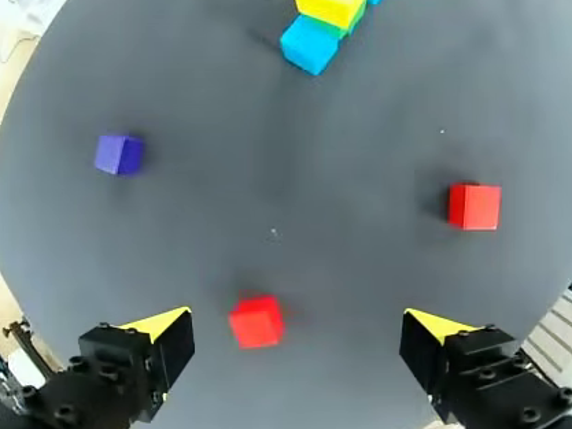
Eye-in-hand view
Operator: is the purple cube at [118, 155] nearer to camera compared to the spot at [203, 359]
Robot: Yes
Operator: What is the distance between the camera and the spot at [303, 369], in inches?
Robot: Roughly 9 in from the viewpoint.
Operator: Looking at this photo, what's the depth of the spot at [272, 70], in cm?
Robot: The spot at [272, 70] sits about 20 cm away.
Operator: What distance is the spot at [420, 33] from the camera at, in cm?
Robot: The camera is 18 cm from the spot at [420, 33].
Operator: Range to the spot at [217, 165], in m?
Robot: Maybe 0.22 m.
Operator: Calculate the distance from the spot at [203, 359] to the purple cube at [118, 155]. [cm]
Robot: 20 cm or so.
